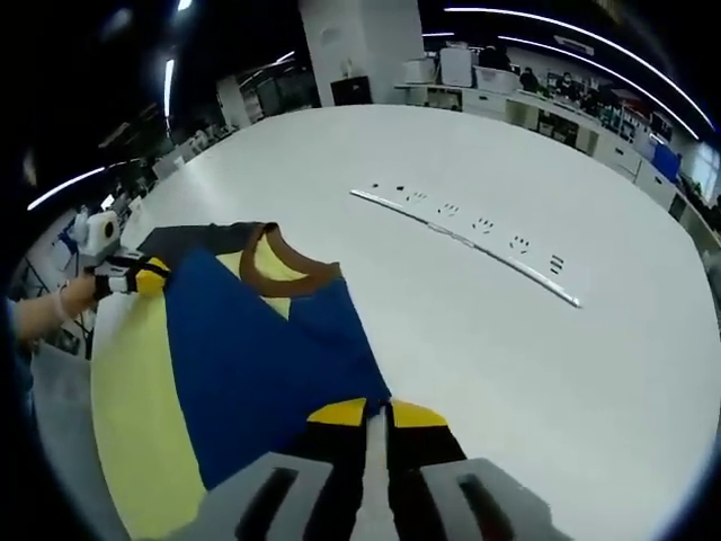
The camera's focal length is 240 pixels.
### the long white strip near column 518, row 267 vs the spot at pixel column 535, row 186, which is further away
spot at pixel column 535, row 186

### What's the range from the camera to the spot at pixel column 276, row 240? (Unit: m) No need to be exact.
0.24

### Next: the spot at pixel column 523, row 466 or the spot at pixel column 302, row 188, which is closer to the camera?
spot at pixel column 523, row 466

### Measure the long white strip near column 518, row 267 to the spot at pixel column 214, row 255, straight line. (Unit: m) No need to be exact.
0.33

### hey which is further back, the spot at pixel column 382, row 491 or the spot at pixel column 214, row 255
spot at pixel column 214, row 255

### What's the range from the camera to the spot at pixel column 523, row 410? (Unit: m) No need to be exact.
0.11

